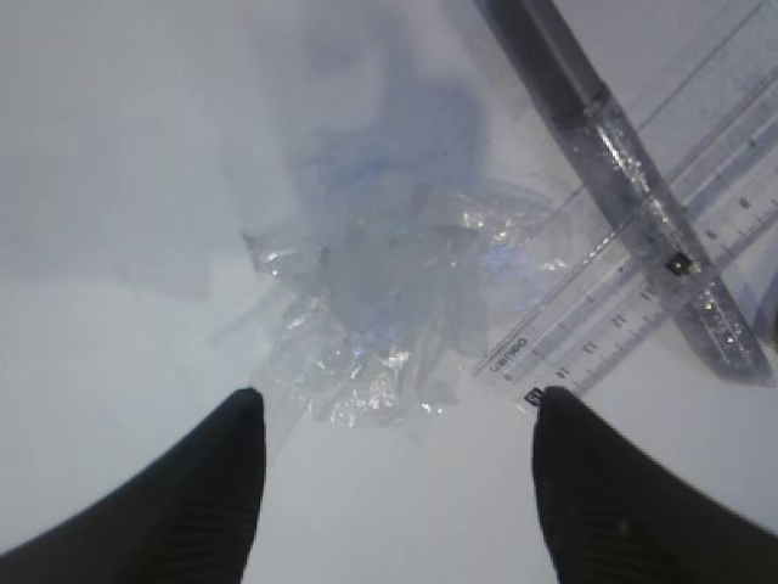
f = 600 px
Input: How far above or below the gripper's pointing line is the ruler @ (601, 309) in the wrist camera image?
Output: Up by 0.2 cm
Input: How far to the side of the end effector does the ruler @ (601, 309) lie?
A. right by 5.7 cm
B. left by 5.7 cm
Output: A
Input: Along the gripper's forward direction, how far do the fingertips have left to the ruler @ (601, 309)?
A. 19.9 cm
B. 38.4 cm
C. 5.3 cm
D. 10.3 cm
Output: C
